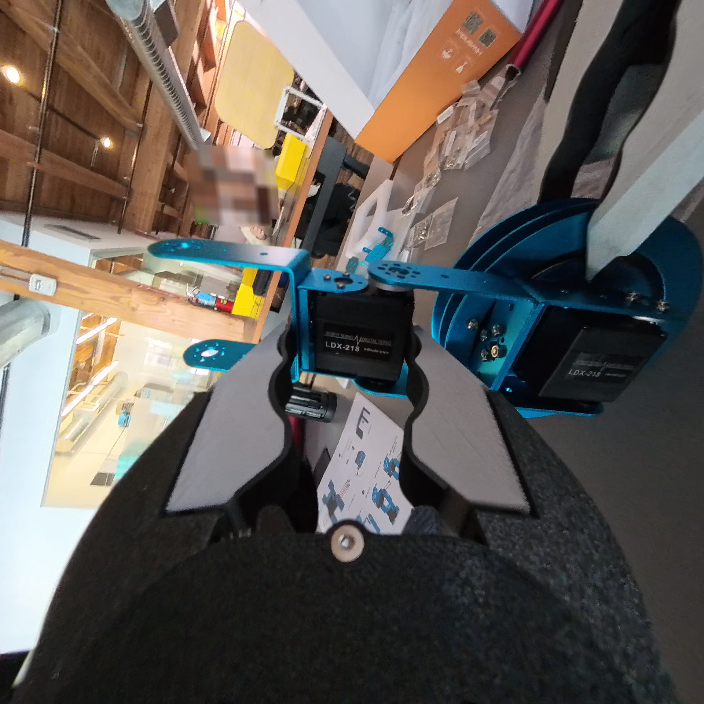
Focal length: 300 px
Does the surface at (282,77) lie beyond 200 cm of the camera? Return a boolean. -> false
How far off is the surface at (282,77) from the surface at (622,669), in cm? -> about 158.9 cm
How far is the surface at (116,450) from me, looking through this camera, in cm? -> about 415.6 cm
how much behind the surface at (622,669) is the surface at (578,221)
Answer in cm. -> about 7.8 cm
